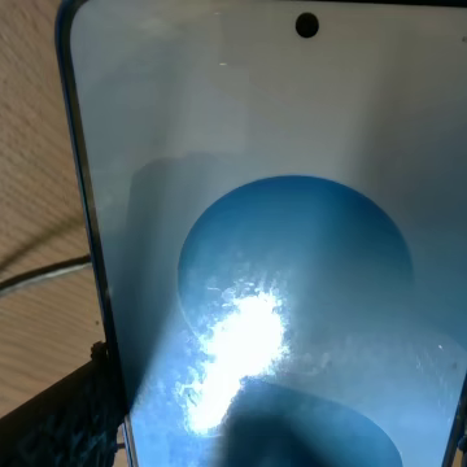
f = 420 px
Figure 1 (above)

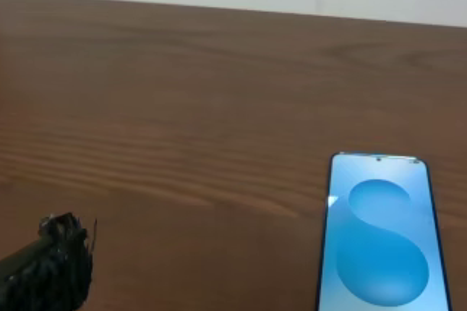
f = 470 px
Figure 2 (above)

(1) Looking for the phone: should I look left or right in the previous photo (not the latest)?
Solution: Right
